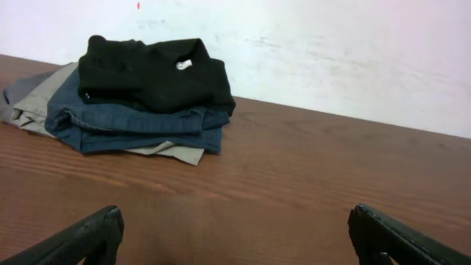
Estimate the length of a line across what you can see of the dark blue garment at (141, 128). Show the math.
Actual size ≈ 24.4 cm
Edge pixels: (49, 102), (219, 150)
Size in pixels = √((219 − 49)² + (150 − 102)²) = 177 px
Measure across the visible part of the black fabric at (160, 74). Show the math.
Actual size ≈ 22.5 cm
Edge pixels: (78, 72), (226, 77)
Size in pixels = √((226 − 78)² + (77 − 72)²) = 148 px
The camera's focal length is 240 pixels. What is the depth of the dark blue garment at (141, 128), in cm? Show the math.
Depth = focal length × actual size ÷ size in pixels = 240 × 24.4 ÷ 177 = 33.1 cm
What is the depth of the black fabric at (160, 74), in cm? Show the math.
Depth = focal length × actual size ÷ size in pixels = 240 × 22.5 ÷ 148 = 36.5 cm
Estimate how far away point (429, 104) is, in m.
0.63
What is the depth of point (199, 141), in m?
0.37
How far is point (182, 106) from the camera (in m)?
0.35
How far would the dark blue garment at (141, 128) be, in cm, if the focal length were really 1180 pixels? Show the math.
Depth = focal length × actual size ÷ size in pixels = 1180 × 24.4 ÷ 177 = 162.7 cm
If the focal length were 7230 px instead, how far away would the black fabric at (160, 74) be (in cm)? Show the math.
Depth = focal length × actual size ÷ size in pixels = 7230 × 22.5 ÷ 148 = 1099.2 cm
